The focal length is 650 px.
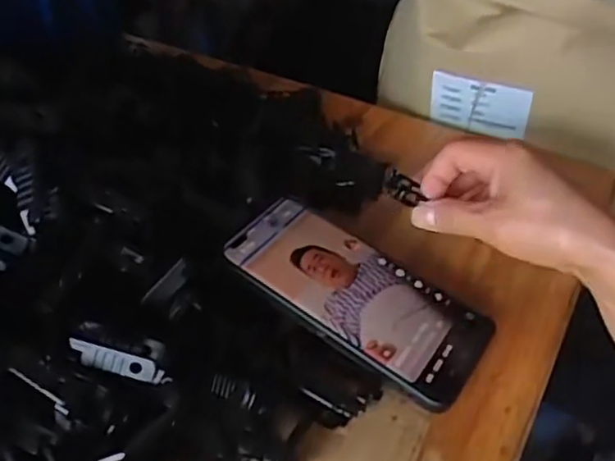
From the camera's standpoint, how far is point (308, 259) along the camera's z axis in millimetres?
405

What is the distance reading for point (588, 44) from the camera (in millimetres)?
527

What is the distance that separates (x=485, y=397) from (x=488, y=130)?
1.079ft

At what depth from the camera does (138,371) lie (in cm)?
29.9

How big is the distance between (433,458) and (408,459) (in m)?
0.01

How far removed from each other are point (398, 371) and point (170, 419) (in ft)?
0.42

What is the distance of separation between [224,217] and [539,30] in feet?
1.10

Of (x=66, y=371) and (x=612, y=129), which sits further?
(x=612, y=129)

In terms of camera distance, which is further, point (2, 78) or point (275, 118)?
point (275, 118)

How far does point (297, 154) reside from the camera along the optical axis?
514 millimetres

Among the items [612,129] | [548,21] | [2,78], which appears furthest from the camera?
[612,129]

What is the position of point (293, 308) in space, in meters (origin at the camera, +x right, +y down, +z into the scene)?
(-0.008, 0.045, 0.381)

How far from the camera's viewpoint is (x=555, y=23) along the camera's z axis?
1.771 feet

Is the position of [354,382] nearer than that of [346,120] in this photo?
Yes

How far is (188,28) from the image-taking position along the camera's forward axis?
1141 mm

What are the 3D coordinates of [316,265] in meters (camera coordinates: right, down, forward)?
(0.005, 0.022, 0.402)

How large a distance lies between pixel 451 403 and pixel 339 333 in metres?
0.07

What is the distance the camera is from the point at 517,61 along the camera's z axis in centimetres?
58.9

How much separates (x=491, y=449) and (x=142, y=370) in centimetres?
18.5

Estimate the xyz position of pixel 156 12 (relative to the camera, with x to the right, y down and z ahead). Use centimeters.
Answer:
(-24.2, -34.8, 103.9)

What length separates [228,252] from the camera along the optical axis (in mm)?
392

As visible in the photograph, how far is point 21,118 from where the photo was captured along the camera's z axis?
325 millimetres

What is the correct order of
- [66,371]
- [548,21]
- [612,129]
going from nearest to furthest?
[66,371] < [548,21] < [612,129]
